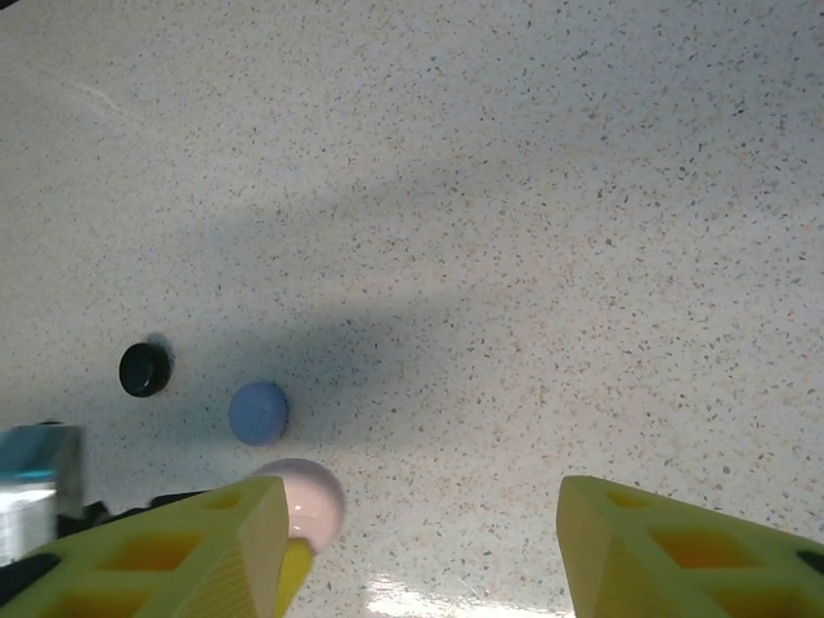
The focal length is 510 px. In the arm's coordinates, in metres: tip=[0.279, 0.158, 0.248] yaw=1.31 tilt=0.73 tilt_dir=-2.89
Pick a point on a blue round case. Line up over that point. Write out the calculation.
Blue round case: at (258, 412)
Going straight down, the gripper lands at: (576, 426)
Offset right in the image: about -0.227 m
Offset up in the image: about 0.009 m
Image right, in the arm's axes = (cos(yaw), sin(yaw)) = (cos(1.31), sin(1.31)) = (0.258, 0.966)
Image up, in the arm's axes = (-sin(yaw), cos(yaw)) = (-0.966, 0.258)
Move = offset right * image right + offset up * image up = -0.227 * (0.258, 0.966) + 0.009 * (-0.966, 0.258) = (-0.067, -0.217) m
New position = tip + move = (0.279, 0.158) + (-0.067, -0.217) = (0.212, -0.059) m
Length of the move = sqrt((-0.067)^2 + (-0.217)^2) = 0.227 m
Lined up before moving (within 0.02 m)? 0.227 >= 0.02, so no
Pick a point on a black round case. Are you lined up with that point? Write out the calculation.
Black round case: at (144, 368)
Going straight down, the gripper lands at: (576, 426)
Offset right in the image: about -0.358 m
Offset up in the image: about 0.045 m
Image right, in the arm's axes = (cos(yaw), sin(yaw)) = (cos(1.31), sin(1.31)) = (0.258, 0.966)
Image up, in the arm's axes = (-sin(yaw), cos(yaw)) = (-0.966, 0.258)
Move = offset right * image right + offset up * image up = -0.358 * (0.258, 0.966) + 0.045 * (-0.966, 0.258) = (-0.136, -0.334) m
New position = tip + move = (0.279, 0.158) + (-0.136, -0.334) = (0.143, -0.176) m
Length of the move = sqrt((-0.136)^2 + (-0.334)^2) = 0.361 m
Lined up (within 0.02 m)? 0.361 >= 0.02, so no
